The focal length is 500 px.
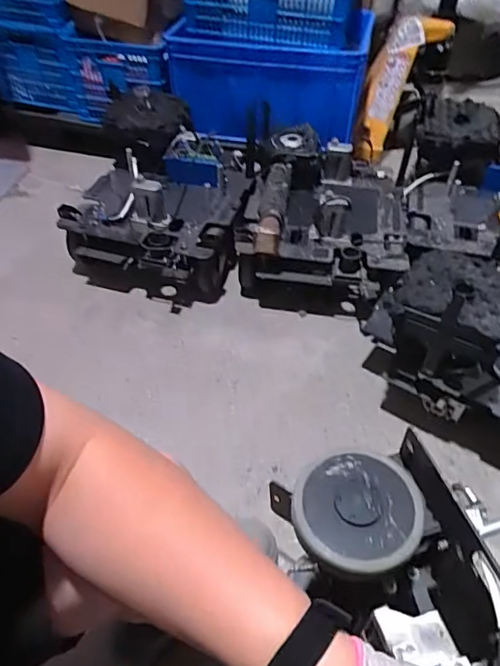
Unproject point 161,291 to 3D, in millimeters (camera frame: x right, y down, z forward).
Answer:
(-236, -110, 1338)

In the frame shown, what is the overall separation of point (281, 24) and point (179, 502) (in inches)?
57.90

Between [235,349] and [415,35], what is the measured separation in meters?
1.393

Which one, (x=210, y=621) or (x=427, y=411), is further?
(x=427, y=411)

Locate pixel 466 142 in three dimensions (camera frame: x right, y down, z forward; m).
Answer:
(0.601, -0.530, 1.396)

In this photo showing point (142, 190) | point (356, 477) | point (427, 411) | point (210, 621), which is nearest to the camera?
point (210, 621)

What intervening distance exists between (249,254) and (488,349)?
59.5 cm

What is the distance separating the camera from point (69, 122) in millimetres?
1627

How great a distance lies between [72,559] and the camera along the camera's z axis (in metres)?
0.344

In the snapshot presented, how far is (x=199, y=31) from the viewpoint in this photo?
1.423 m

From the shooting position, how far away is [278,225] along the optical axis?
3.877ft

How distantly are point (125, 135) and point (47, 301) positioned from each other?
0.486 metres

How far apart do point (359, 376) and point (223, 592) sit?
2.913 ft

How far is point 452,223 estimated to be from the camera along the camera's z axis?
1.372 meters

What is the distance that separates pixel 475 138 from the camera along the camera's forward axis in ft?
4.568

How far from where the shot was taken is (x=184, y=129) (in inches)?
53.29

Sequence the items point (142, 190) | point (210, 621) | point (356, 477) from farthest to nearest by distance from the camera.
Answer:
point (142, 190), point (356, 477), point (210, 621)

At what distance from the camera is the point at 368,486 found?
57.7 cm

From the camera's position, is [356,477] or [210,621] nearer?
[210,621]

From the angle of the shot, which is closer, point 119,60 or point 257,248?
point 257,248

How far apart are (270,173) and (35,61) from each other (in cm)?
80.4

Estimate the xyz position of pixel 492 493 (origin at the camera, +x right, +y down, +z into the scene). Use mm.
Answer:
(481, 319, 998)

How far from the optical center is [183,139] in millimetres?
1356
